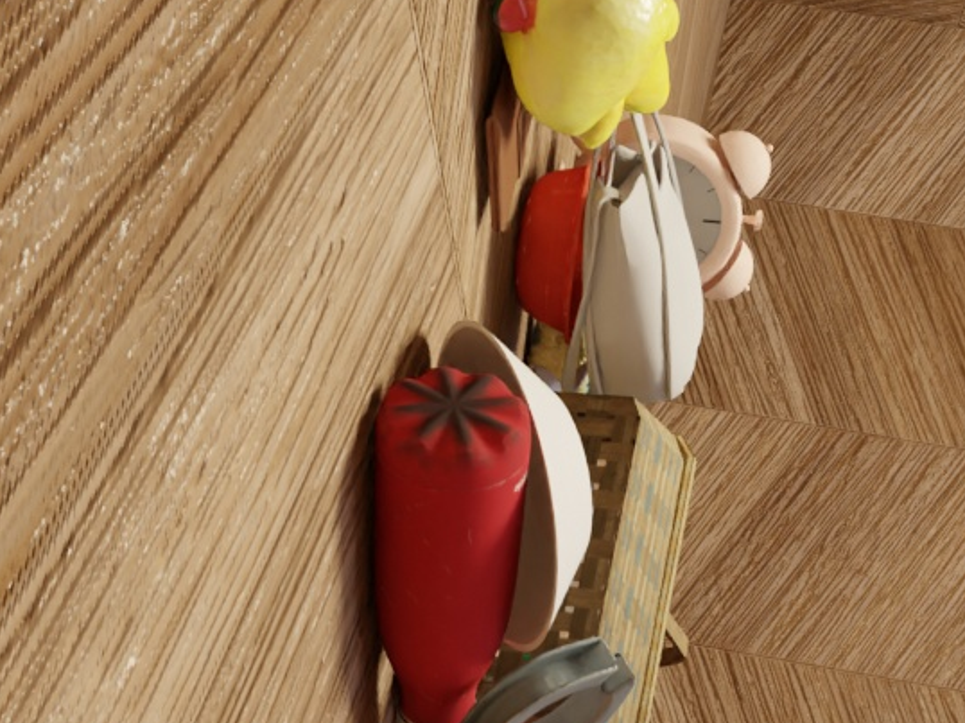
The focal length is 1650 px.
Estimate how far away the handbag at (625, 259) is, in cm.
110.9
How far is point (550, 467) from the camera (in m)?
0.842
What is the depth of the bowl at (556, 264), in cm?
114.4
